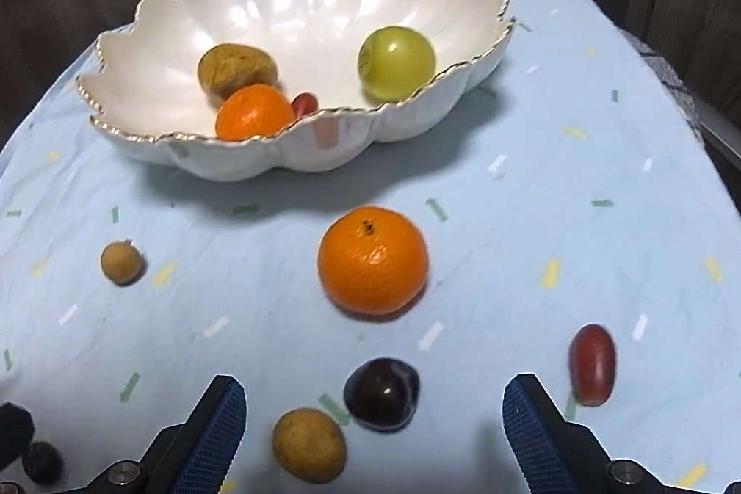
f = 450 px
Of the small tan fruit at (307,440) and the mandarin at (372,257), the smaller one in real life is the small tan fruit.
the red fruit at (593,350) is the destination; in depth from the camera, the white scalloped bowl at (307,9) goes closer
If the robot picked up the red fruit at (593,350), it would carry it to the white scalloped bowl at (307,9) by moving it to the left in the frame.
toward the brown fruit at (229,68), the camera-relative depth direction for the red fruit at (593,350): farther
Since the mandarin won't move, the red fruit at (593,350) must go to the left in the image to meet it.
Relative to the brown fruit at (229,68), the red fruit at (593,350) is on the right in the image.
